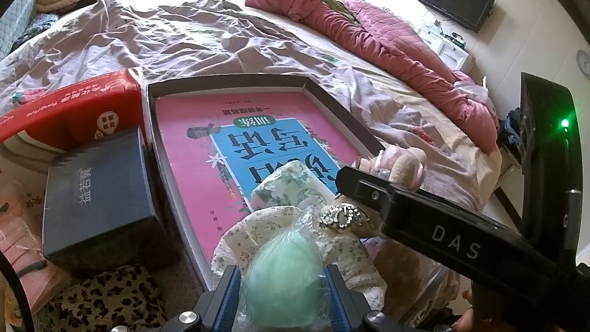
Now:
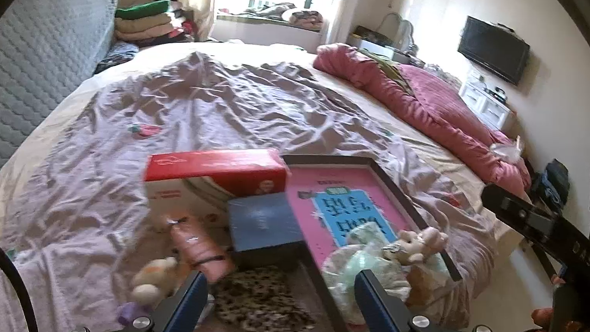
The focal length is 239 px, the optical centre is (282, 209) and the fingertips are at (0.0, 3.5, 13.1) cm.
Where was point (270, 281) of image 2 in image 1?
[122, 298]
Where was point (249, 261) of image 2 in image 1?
[81, 264]
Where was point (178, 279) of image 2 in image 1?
[3, 309]
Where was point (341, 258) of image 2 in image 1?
[248, 235]
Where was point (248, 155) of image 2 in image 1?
[92, 82]
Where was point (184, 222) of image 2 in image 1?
[6, 212]
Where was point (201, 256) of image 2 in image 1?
[14, 268]
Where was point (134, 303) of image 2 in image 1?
out of view
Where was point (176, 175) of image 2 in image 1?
out of view
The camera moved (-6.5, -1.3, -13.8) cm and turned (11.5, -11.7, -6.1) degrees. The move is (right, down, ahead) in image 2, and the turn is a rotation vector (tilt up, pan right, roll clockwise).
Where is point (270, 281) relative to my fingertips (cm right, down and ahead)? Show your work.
In image 1: (122, 298)
Lens distortion: too large to triangulate
Depth by eye ~ 25.5 cm
Right of the camera ~ -1.3 cm
Down from the camera ~ 8.0 cm
From the fingertips = (right, down, depth) - fingertips = (-1.3, 8.0, 25.5) - (0.0, 3.5, 13.1) = (-1.3, 4.5, 12.4) cm
Would the fingertips close on that exact spot? no
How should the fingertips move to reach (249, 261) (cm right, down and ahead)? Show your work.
In image 1: (81, 264)
Lens distortion: too large to triangulate
Depth by eye ~ 25.0 cm
Right of the camera ~ -3.6 cm
Down from the camera ~ 5.5 cm
From the fingertips = (right, down, depth) - fingertips = (-3.6, 5.5, 25.0) - (0.0, 3.5, 13.1) = (-3.6, 2.0, 11.9) cm
Would the fingertips close on that exact spot? no
